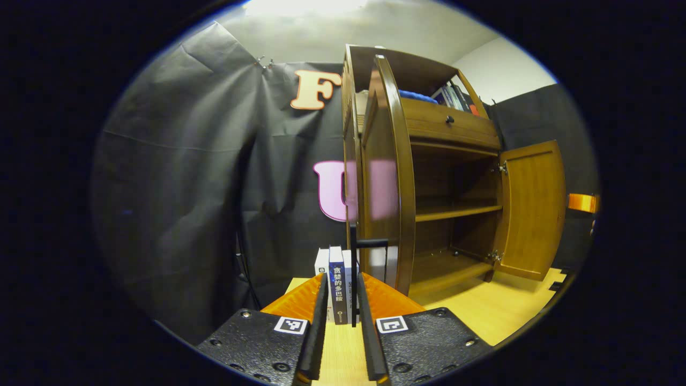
Tell me the distance from the viewpoint to point column 214, row 232.
a: 24.7 cm
b: 60.8 cm
c: 15.7 cm
d: 38.8 cm
Answer: d
Point column 209, row 269 is how far from the camera?
a: 34.3 cm
b: 68.3 cm
c: 17.2 cm
Answer: a
Of the two, point column 221, row 106 and point column 239, row 85, which is closest to the camera?
a: point column 239, row 85
b: point column 221, row 106
Answer: b
So how far away from us is point column 469, row 235 in this picture?
a: 62.7 cm
b: 32.2 cm
Answer: a
How far away from the viewer does point column 401, row 202 sit?
a: 9.0 cm
b: 39.5 cm
c: 14.7 cm
d: 24.1 cm
Answer: c
What depth would a depth sensor at the camera report for point column 199, row 209?
a: 34.4 cm
b: 71.4 cm
Answer: a
